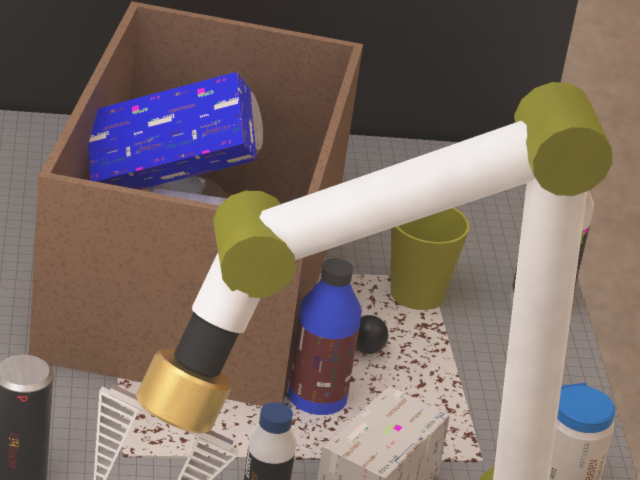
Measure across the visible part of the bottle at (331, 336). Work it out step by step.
Real size ~ 5.9 cm
Opposite edges: (297, 331), (356, 340)
Apparent size = sqrt((356 - 297)**2 + (340 - 331)**2) = 60 px
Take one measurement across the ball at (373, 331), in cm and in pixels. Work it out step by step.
Real size ~ 3.8 cm
Opposite edges: (370, 353), (376, 316)
Apparent size = sqrt((376 - 370)**2 + (353 - 316)**2) = 37 px
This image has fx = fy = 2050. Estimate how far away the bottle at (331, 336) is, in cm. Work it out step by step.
Distance from the camera = focal length * real size / apparent size = 2050 * 5.9 / 60 = 201.6 cm
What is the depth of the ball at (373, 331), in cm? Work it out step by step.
Distance from the camera = focal length * real size / apparent size = 2050 * 3.8 / 37 = 210.5 cm
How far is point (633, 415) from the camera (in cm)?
364.0
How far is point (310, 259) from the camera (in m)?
2.052
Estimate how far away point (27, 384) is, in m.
1.817
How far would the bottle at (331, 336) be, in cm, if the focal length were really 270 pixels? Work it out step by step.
Distance from the camera = focal length * real size / apparent size = 270 * 5.9 / 60 = 26.6 cm
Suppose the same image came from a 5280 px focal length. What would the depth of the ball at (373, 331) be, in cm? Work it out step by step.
Distance from the camera = focal length * real size / apparent size = 5280 * 3.8 / 37 = 542.3 cm
